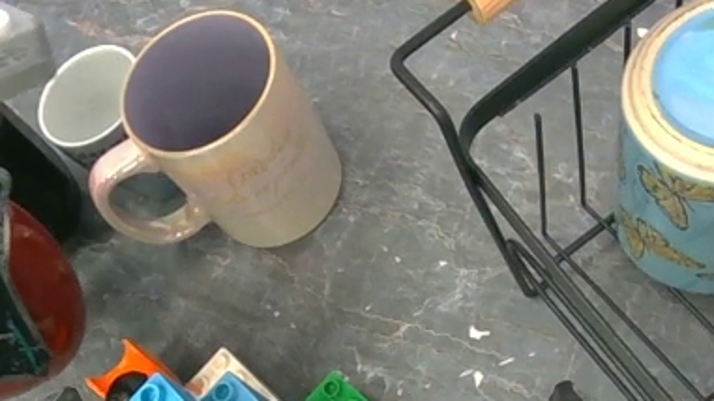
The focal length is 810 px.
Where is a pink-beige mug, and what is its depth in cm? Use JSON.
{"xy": [220, 66], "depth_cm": 43.2}
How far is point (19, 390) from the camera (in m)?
0.431
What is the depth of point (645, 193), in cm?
32.3
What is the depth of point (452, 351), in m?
0.437
